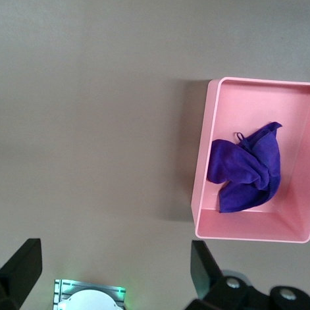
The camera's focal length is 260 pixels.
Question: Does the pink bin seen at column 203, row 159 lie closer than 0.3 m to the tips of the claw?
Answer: No.

